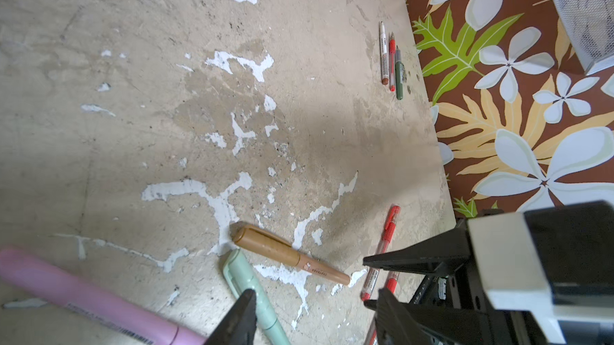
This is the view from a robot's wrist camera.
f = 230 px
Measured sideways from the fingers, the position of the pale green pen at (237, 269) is 53mm left.
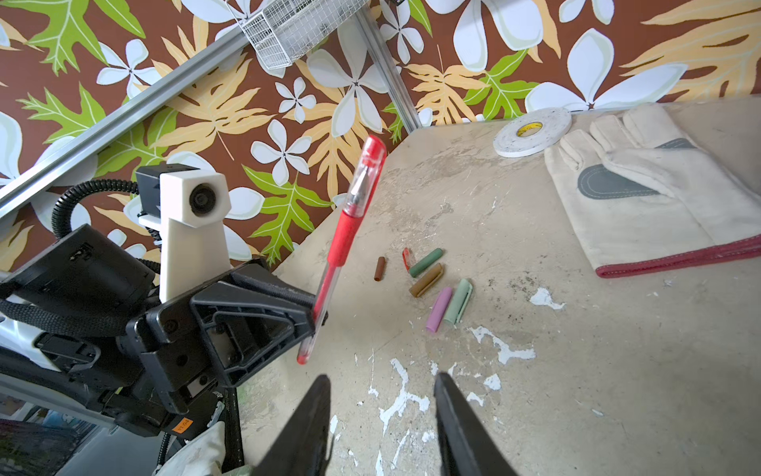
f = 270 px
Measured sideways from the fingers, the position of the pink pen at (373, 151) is 3mm left.
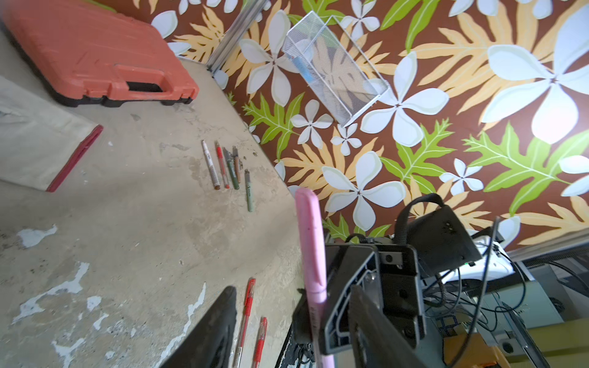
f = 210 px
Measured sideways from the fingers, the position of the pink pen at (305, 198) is 7mm right.
